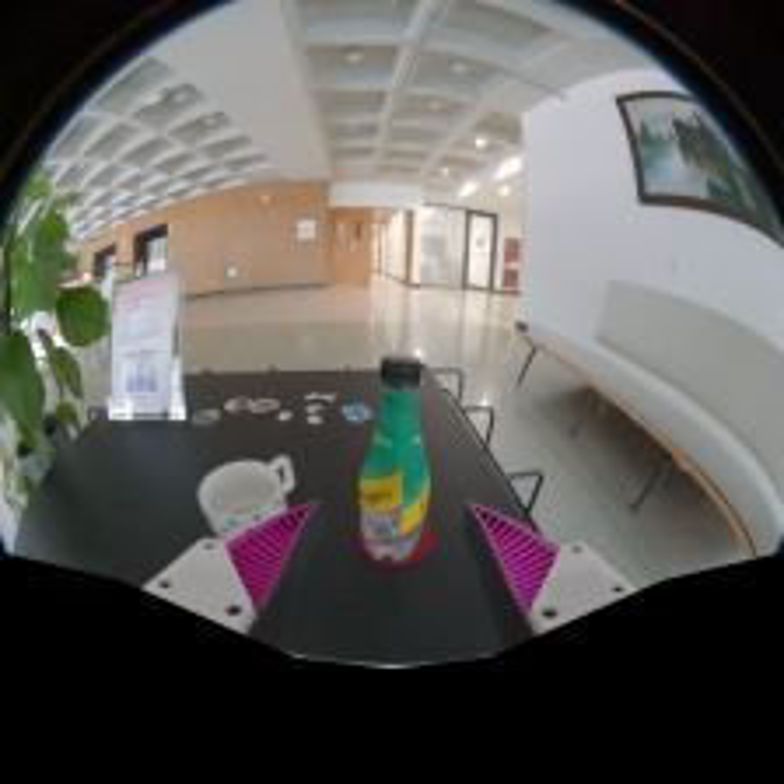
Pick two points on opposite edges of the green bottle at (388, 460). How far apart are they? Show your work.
True size ≈ 4.8 cm
Opposite edges: (365, 460), (425, 460)
Size in the image = 425 − 365 = 60 px
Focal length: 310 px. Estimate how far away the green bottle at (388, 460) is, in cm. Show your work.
Depth = focal length × true size ÷ size in the image = 310 × 4.8 ÷ 60 = 24.8 cm
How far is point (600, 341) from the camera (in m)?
1.725
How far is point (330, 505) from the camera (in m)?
0.367
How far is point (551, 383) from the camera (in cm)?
190.5
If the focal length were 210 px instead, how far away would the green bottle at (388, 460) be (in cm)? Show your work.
Depth = focal length × true size ÷ size in the image = 210 × 4.8 ÷ 60 = 16.8 cm
